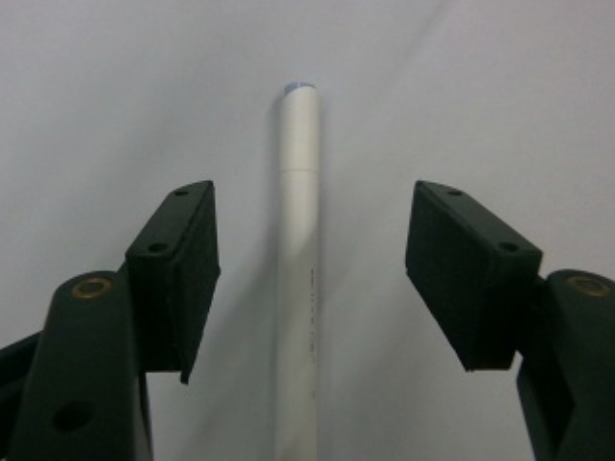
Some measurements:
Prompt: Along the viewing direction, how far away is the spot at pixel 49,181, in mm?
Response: It's about 137 mm away.

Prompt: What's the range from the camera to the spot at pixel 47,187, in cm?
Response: The depth is 13.6 cm.

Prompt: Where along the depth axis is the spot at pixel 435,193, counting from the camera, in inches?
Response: Maybe 3.9 in.

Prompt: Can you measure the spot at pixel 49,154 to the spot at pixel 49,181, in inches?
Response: About 0.4 in apart.

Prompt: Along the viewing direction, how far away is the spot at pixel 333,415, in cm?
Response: 13.9 cm from the camera.

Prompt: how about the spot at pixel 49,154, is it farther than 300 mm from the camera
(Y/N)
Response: N

